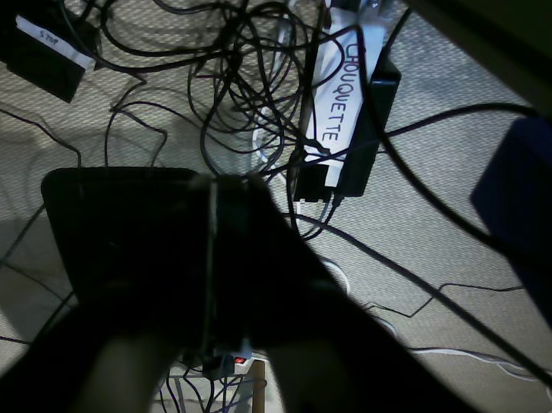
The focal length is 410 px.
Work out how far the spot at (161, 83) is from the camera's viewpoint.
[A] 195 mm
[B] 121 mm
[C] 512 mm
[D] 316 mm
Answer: [C]
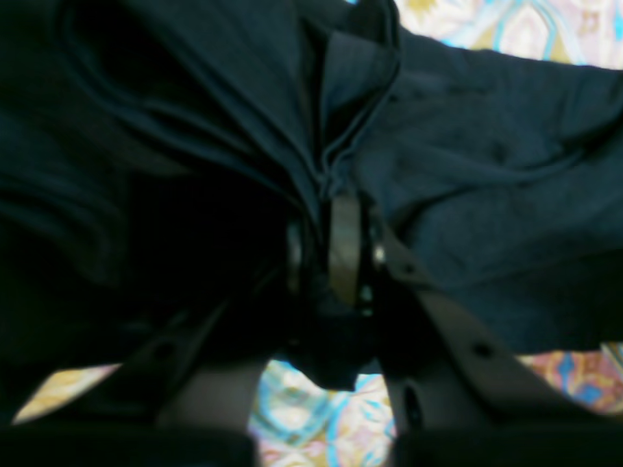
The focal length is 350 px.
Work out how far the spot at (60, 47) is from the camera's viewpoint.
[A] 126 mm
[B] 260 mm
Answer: [A]
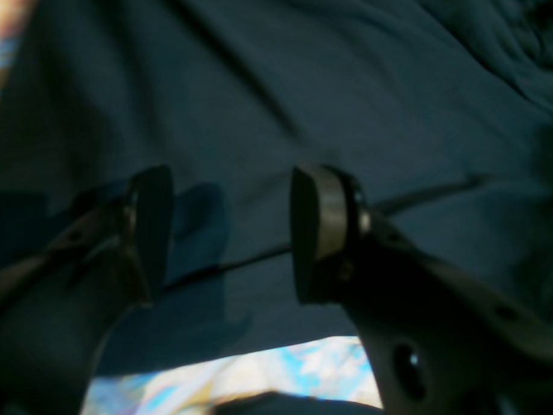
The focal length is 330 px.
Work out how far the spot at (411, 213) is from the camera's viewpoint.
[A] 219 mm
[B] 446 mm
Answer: [A]
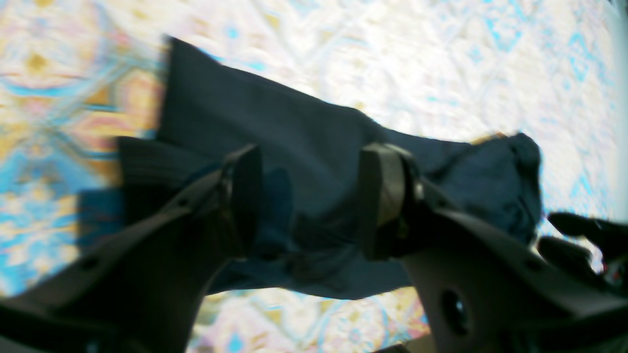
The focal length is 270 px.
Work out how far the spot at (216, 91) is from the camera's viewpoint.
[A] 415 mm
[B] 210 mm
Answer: [B]
